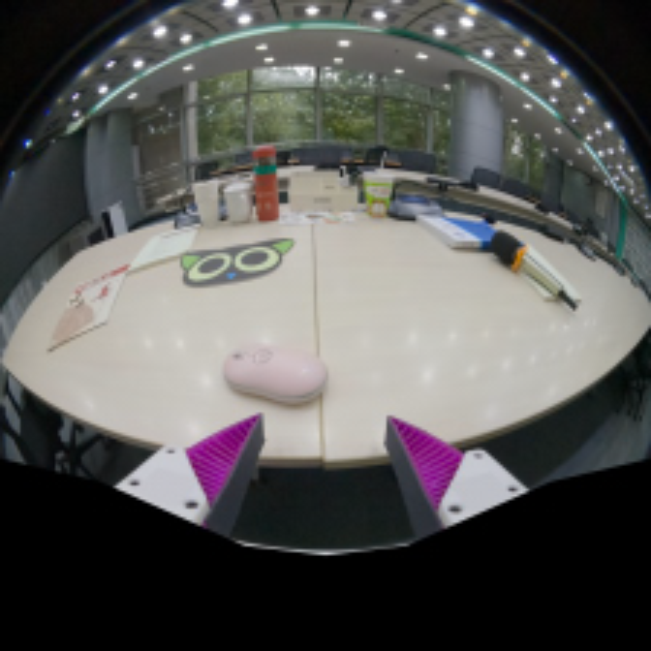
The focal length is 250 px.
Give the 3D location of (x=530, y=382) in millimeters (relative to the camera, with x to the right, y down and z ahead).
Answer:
(257, 72, 234)

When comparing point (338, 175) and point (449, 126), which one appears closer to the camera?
point (338, 175)

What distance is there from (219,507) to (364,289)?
35.3 centimetres

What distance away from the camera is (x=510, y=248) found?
448mm

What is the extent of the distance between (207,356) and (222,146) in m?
5.457

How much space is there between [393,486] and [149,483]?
1005 mm

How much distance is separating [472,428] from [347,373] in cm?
14.2

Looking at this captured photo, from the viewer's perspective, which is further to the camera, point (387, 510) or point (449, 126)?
point (449, 126)

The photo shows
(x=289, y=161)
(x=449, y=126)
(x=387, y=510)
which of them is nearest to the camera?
(x=387, y=510)

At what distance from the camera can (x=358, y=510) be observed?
75.2 centimetres

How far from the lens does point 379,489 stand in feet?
2.678

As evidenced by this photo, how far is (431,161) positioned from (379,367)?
3.473 metres

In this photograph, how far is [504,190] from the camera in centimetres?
303.9

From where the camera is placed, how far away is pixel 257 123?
3680 millimetres

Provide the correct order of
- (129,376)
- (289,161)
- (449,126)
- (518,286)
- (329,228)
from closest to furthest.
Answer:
(129,376)
(518,286)
(329,228)
(289,161)
(449,126)

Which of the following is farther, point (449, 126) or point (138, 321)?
point (449, 126)

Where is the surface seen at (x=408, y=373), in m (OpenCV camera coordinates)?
(0.088, 0.052, 0.258)

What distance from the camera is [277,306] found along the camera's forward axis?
0.349 metres

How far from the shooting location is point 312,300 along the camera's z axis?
1.185 ft

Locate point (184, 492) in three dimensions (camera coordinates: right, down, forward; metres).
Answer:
(-0.051, 0.061, 0.066)

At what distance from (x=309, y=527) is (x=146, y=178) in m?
6.166

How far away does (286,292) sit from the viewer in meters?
0.379

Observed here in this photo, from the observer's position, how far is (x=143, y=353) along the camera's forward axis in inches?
10.79
